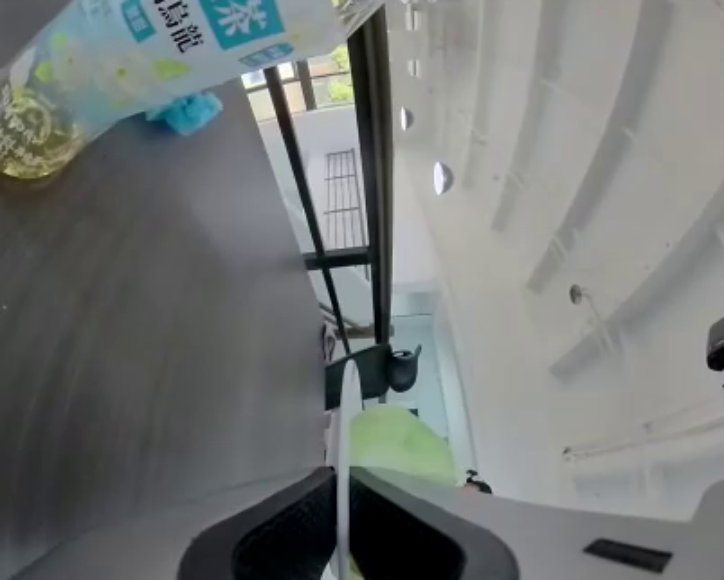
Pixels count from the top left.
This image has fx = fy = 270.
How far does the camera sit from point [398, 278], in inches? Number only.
190.3
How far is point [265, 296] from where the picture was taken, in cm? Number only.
42.8
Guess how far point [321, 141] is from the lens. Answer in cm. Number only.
551.6
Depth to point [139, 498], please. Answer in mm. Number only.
111
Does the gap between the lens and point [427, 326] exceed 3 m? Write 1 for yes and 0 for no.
1
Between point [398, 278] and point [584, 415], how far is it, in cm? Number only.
345.0
